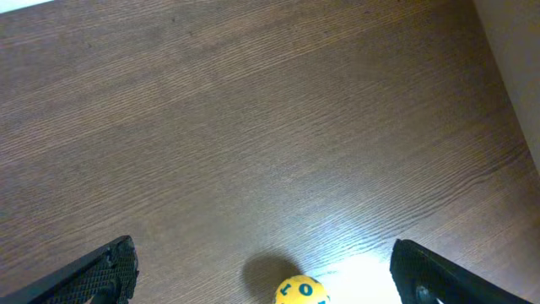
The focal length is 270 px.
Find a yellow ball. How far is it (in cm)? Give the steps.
Location: (300, 290)
Edge pixels: (278, 289), (324, 289)
Apparent size = 324 - 278 = 46 px
Real size ≈ 4.9 cm
Depth = focal length · real size / apparent size = 270 · 4.9 / 46 = 28.8 cm
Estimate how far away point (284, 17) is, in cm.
35.6
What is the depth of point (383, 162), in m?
0.377
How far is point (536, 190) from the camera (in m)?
0.440
